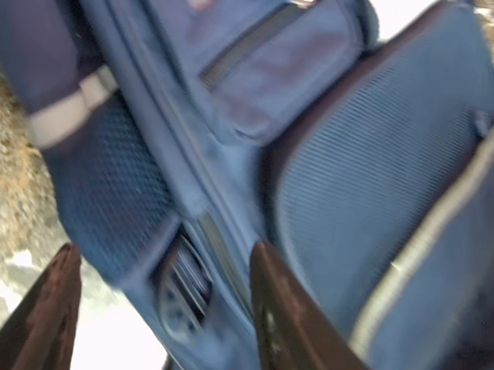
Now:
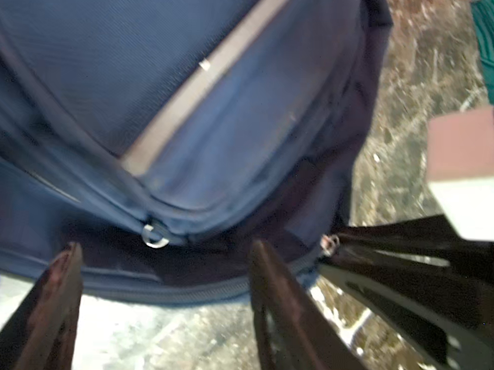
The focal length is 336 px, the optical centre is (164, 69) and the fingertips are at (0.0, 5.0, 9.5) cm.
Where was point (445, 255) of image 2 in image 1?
out of view
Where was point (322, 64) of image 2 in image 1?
[478, 268]
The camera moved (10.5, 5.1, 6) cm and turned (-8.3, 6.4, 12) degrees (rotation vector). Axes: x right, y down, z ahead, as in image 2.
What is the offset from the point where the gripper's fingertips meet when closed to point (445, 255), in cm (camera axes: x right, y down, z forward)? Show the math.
Match in image 1: out of view, so can't triangulate
Depth by eye: about 14.4 cm
Right of the camera: about 12.1 cm
Down from the camera: about 7.5 cm
Offset = (right, down, depth) - fingertips = (12.1, 7.5, 14.4) - (0.0, 5.0, 9.5) = (12.1, 2.5, 4.9) cm
Between the fingers? no
